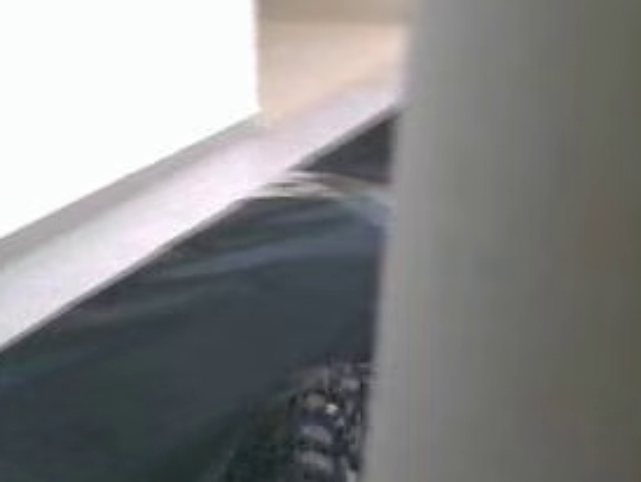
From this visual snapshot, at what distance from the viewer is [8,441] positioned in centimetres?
42.9

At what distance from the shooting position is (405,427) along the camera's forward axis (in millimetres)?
57

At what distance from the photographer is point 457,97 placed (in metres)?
0.052

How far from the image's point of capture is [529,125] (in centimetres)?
5.0

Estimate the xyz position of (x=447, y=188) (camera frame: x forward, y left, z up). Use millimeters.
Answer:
(53, -7, 3)

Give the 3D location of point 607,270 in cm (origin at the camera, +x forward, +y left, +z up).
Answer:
(4.9, -1.5, -0.2)

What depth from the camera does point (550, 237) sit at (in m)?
0.050

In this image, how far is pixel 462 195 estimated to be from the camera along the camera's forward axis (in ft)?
0.171

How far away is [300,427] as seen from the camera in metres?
0.079

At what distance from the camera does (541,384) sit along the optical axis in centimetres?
5.1

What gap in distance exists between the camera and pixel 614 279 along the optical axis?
4.9 centimetres
